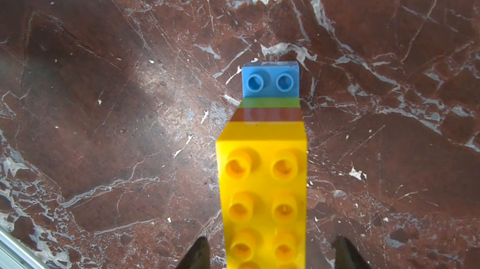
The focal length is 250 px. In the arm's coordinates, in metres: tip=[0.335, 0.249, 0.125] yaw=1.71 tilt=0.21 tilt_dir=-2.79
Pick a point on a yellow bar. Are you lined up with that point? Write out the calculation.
Yellow bar: at (264, 200)
Going straight down, the gripper lands at: (271, 248)
Gap right in the picture ≈ -0.002 m
Gap up in the picture ≈ 0.020 m
Picture right, in the arm's axes = (cos(yaw), sin(yaw)) = (cos(1.71), sin(1.71)) = (-0.139, 0.990)
Picture up, in the arm's axes = (-sin(yaw), cos(yaw)) = (-0.990, -0.139)
Move = gap right × picture right + gap up × picture up = -0.002 × (-0.139, 0.990) + 0.020 × (-0.990, -0.139) = (-0.020, -0.005) m
New position = tip + move = (0.335, 0.249) + (-0.020, -0.005) = (0.315, 0.244) m
Length of the move = √((-0.020)² + (-0.005)²) = 0.021 m
Lined up (within 0.02 m)? 0.021 ≥ 0.02, so no
